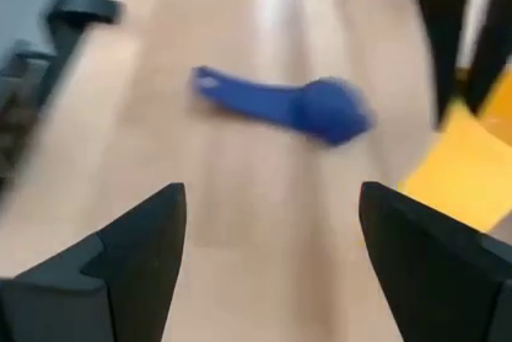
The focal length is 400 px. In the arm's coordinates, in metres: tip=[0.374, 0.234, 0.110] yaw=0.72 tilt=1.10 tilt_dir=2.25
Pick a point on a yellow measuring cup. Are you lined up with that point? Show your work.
Yellow measuring cup: at (510, 156)
Where the gripper would land, going straight down: (239, 323)
Offset right in the picture ≈ 0.099 m
Offset up in the picture ≈ 0.037 m
Picture right, in the arm's axes = (cos(yaw), sin(yaw)) = (cos(0.72), sin(0.72)) = (0.752, 0.659)
Picture up, in the arm's axes = (-sin(yaw), cos(yaw)) = (-0.659, 0.752)
Move = offset right · picture right + offset up · picture up = 0.099 · (0.752, 0.659) + 0.037 · (-0.659, 0.752) = (0.050, 0.093) m
Target = tip + move = (0.374, 0.234) + (0.050, 0.093) = (0.424, 0.327) m
Distance to move = √(0.050² + 0.093²) = 0.106 m
Lined up (within 0.02 m)? 0.106 ≥ 0.02, so no
